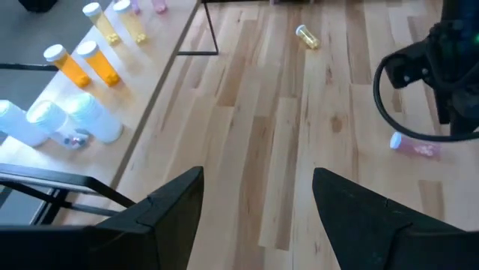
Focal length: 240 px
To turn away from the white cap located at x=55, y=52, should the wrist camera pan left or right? right
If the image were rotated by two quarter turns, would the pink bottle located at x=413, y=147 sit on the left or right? left
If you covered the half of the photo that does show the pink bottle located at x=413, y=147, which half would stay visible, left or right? left
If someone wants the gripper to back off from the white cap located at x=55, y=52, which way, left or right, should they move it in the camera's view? right
